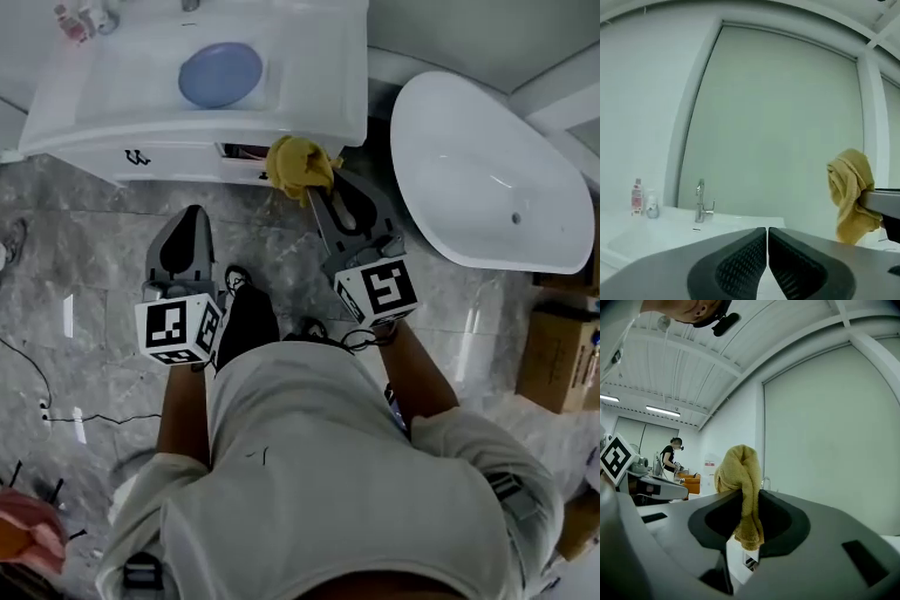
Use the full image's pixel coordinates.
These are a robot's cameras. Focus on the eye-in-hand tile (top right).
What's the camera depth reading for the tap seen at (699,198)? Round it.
Approximately 71 cm.
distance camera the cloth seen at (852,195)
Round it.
Approximately 15 cm.
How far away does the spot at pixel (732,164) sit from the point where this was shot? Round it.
Approximately 95 cm.
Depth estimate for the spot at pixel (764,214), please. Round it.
Approximately 91 cm.
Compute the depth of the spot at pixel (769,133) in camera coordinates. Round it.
Approximately 99 cm.
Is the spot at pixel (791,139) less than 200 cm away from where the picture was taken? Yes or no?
Yes.
